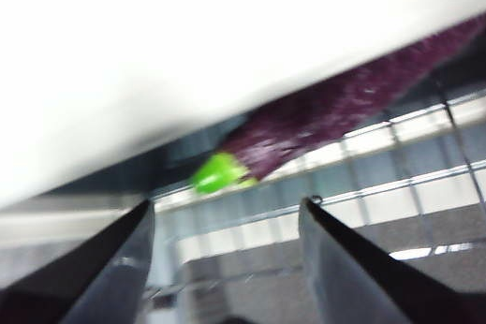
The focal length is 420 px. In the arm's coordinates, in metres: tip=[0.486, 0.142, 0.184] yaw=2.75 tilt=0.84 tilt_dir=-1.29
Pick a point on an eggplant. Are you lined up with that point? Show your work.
Eggplant: pixel (345, 106)
Going straight down, the gripper lands at: (377, 224)
Offset right in the image ≈ 0.024 m (as if seen from straight overhead; perspective puts the point's pixel left of the landing spot)
Offset up in the image ≈ 0.042 m
Image right, in the arm's axes = (cos(yaw), sin(yaw)) = (cos(2.75), sin(2.75)) = (-0.924, 0.382)
Image up, in the arm's axes = (-sin(yaw), cos(yaw)) = (-0.382, -0.924)
Move = offset right × image right + offset up × image up = 0.024 × (-0.924, 0.382) + 0.042 × (-0.382, -0.924) = (-0.038, -0.030) m
Target = tip + move = (0.486, 0.142) + (-0.038, -0.030) = (0.448, 0.112) m
Distance to move = √((-0.038)² + (-0.030)²) = 0.048 m
Lined up (within 0.02 m)? 0.048 ≥ 0.02, so no
